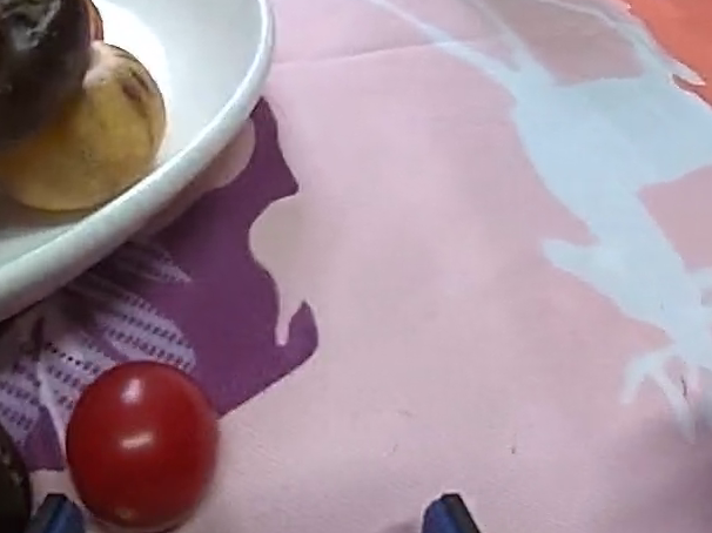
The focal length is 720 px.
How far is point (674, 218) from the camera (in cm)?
19.6
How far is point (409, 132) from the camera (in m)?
0.21
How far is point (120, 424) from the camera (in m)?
0.12
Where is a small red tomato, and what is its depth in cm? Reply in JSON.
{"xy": [143, 426], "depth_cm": 11.8}
